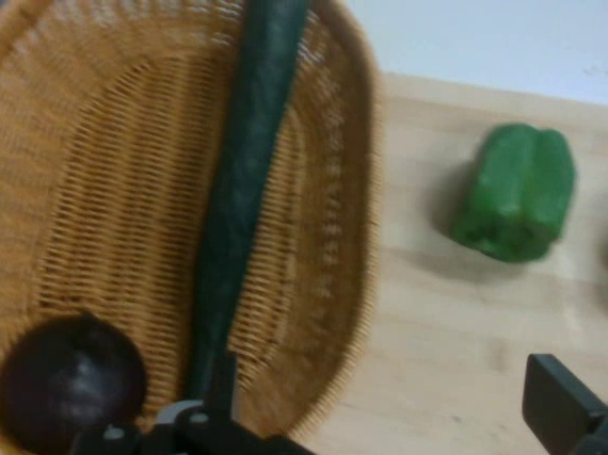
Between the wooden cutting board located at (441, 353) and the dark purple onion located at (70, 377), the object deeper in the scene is the wooden cutting board.
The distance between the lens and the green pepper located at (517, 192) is 15.5 inches.
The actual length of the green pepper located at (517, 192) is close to 3.5 inches.
